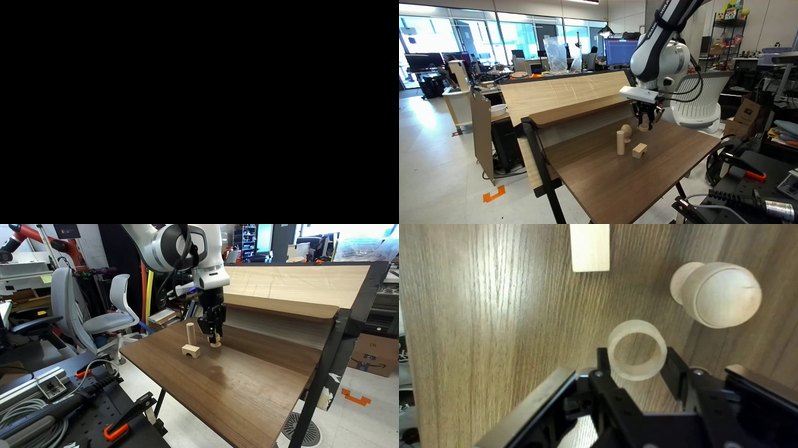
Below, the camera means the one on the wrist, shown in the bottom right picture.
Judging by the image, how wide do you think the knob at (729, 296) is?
About 5 centimetres across.
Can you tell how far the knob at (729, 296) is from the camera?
Depth: 15 centimetres.
